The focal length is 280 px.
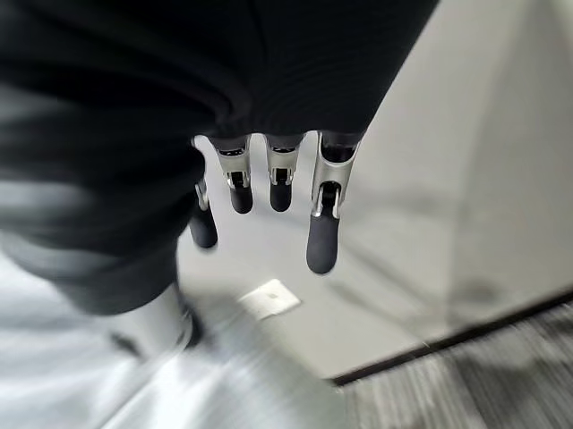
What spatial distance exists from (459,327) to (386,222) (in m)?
0.349

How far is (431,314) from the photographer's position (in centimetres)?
62.7

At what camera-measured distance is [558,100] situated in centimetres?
35.8

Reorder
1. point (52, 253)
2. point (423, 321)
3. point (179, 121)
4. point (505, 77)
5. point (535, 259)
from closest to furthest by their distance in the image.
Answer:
point (179, 121) → point (52, 253) → point (505, 77) → point (535, 259) → point (423, 321)

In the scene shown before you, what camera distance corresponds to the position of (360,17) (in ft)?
0.182

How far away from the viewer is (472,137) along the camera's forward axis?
1.321ft

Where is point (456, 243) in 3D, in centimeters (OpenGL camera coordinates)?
(33.0, -2.8, -51.1)

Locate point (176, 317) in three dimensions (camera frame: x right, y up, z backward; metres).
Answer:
(-0.066, -0.062, -0.196)

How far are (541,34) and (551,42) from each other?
0.018 m

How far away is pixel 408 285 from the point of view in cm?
58.5

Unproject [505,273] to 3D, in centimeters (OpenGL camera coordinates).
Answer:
(43.8, -8.6, -53.4)

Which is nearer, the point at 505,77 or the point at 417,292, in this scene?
the point at 505,77

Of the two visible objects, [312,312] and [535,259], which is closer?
[535,259]

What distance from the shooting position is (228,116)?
72 millimetres

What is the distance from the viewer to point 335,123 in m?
0.093

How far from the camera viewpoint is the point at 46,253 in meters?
0.083

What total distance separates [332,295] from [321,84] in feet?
1.995

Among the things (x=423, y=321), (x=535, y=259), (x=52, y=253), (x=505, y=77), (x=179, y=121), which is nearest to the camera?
(x=179, y=121)

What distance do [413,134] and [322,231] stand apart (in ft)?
1.157

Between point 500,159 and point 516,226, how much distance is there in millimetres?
136

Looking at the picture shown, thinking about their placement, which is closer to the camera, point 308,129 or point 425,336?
point 308,129

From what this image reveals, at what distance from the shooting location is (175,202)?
0.279 ft

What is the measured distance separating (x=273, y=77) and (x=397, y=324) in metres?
0.718
